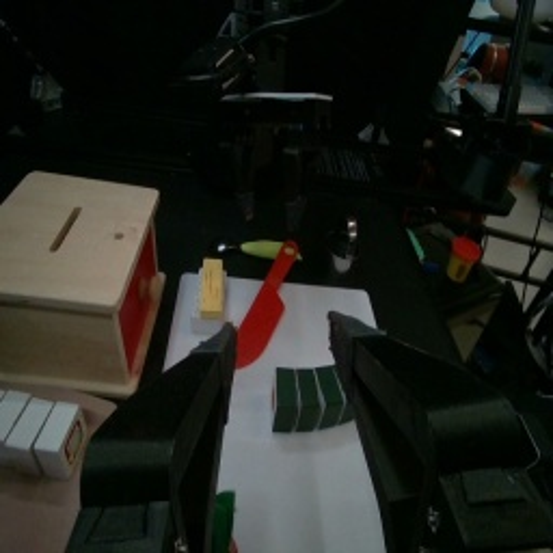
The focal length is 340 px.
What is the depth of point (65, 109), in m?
0.754
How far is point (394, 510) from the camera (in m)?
0.099
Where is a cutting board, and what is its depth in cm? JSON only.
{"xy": [301, 493], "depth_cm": 33.4}
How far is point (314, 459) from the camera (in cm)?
35.6
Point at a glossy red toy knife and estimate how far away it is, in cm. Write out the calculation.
Pixel: (266, 312)
Endpoints: (255, 300), (282, 313)
Size in the image = √((282 − 255)² + (313 − 300)²) = 30 px
Physical size ≈ 3.9 cm
Distance = focal length × physical size / size in the image = 340 × 3.9 / 30 = 44.2 cm
